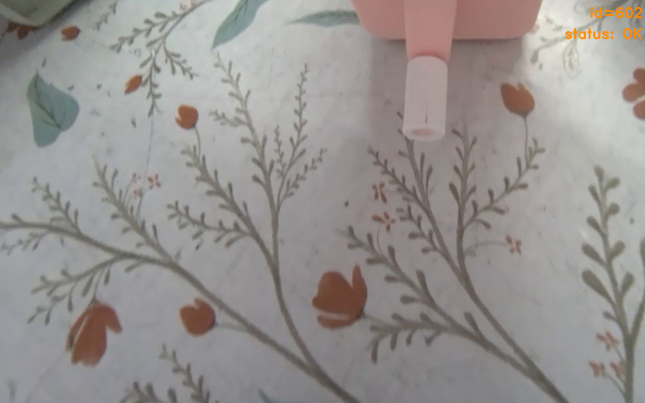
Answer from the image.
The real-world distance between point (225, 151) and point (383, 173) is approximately 53 mm.
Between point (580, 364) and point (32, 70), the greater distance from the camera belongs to point (32, 70).
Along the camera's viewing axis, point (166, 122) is 148 mm out.
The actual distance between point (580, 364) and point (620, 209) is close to 39 mm.
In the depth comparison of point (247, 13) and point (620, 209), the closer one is point (620, 209).
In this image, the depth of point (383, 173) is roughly 116 mm.
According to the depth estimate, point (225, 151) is 137 mm from the camera.
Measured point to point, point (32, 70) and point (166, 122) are 63 mm apart.
